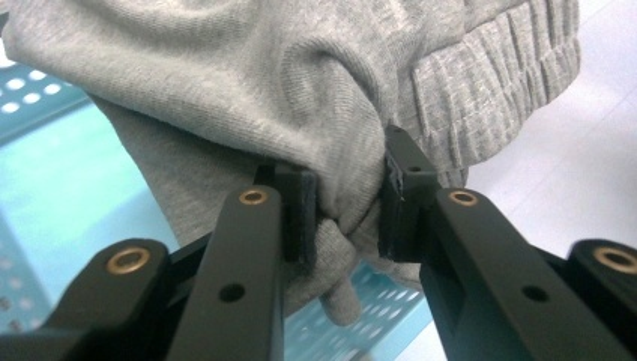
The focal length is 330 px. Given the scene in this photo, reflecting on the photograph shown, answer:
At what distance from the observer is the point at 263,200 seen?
0.075 m

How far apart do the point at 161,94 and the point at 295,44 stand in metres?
0.038

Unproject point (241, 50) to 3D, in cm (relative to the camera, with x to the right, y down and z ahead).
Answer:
(-2.3, -4.0, 9.9)

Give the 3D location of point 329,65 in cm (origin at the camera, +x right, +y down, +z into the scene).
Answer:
(0.3, -3.1, 8.8)

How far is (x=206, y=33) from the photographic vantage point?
0.323 feet

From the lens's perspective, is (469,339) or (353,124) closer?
(469,339)

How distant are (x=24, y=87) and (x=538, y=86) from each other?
32.1 centimetres

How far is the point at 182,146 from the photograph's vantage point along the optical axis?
0.340 ft

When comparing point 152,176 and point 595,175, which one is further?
point 595,175

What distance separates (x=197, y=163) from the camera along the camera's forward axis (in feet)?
0.343

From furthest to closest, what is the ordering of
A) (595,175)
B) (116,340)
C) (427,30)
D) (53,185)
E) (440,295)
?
(595,175), (53,185), (427,30), (440,295), (116,340)

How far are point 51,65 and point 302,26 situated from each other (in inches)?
2.94

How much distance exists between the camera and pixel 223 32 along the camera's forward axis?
0.099 metres

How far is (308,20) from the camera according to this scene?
90 millimetres

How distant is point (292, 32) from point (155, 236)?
19.6 cm

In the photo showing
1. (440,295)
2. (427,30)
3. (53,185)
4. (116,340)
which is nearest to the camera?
(116,340)

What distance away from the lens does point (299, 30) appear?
0.292 ft

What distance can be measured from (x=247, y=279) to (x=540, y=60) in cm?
14.1

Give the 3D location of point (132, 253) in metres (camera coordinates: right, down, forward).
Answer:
(-0.036, 0.014, 0.063)

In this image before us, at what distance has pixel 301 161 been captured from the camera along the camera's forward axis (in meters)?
0.087

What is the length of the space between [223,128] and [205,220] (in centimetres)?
3.7

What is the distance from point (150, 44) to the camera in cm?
9.7
